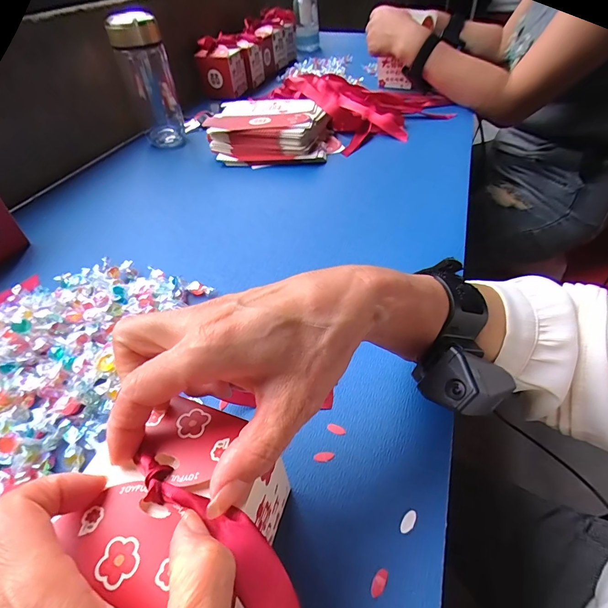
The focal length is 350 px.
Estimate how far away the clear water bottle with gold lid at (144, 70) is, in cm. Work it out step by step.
Opposite edges: (125, 9), (172, 148)
True size ~ 25.5 cm
Size in the image = sqrt((172 - 125)**2 + (148 - 9)**2) = 147 px
Depth = focal length * true size / size in the image = 350 * 25.5 / 147 = 60.7 cm
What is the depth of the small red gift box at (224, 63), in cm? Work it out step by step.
Opposite edges: (212, 37), (212, 99)
True size ~ 14.7 cm
Size in the image = 99 - 37 = 62 px
Depth = focal length * true size / size in the image = 350 * 14.7 / 62 = 83.0 cm
